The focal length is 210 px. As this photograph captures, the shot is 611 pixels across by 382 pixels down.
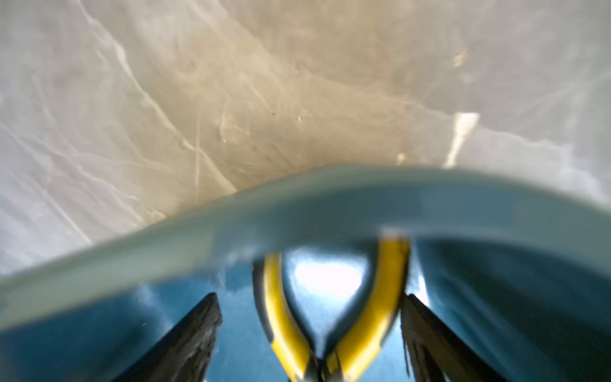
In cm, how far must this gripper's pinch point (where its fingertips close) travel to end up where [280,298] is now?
1.2

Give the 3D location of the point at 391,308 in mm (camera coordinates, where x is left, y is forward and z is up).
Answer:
(-36, 91, -50)

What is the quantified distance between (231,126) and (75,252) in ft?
0.334

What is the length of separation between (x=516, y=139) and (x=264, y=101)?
3.77 inches

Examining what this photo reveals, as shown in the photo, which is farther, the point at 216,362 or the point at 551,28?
the point at 216,362

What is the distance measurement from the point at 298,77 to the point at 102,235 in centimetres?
11.4

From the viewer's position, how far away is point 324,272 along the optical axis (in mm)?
99

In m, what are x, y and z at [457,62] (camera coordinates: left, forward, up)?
(-0.052, 0.074, 0.040)

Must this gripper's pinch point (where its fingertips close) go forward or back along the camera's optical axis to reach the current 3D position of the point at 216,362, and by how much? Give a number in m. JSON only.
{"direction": "forward", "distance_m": 0.022}

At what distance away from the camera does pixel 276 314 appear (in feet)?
0.310

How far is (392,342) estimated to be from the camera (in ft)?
0.349

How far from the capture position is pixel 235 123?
8.4cm

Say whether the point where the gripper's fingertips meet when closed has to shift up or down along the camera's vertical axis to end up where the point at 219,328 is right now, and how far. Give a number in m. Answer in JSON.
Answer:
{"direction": "down", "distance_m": 0.019}

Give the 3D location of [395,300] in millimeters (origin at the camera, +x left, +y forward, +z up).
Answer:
(-38, 92, -46)

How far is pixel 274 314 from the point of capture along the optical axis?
0.094 metres

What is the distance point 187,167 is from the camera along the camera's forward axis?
0.295 feet

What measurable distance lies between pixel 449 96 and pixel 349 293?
0.088 meters

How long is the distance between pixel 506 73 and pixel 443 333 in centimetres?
8.5

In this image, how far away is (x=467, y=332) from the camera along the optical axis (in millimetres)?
92

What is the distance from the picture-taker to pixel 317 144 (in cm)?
8.4

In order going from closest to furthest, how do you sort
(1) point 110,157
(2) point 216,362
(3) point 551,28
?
(3) point 551,28
(1) point 110,157
(2) point 216,362

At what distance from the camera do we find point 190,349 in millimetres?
78

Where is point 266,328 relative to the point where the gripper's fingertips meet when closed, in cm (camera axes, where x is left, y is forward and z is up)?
(1.8, -0.1, -0.9)

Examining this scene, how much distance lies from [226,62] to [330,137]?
1.82 inches

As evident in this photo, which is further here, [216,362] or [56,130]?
[216,362]

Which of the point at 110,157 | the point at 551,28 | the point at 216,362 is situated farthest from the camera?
the point at 216,362
